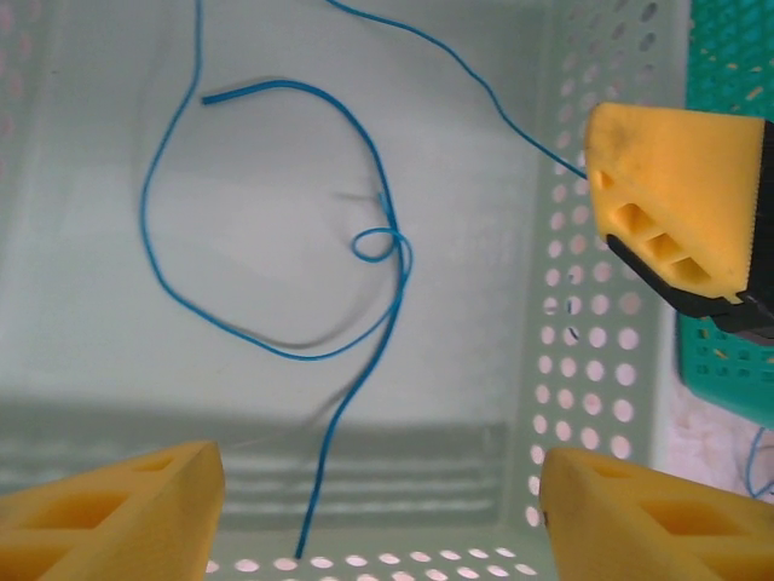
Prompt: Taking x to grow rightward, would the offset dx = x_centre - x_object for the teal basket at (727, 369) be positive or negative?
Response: negative

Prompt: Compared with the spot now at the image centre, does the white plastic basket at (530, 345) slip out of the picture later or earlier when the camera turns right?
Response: later

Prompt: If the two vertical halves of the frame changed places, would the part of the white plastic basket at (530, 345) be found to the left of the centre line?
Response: yes

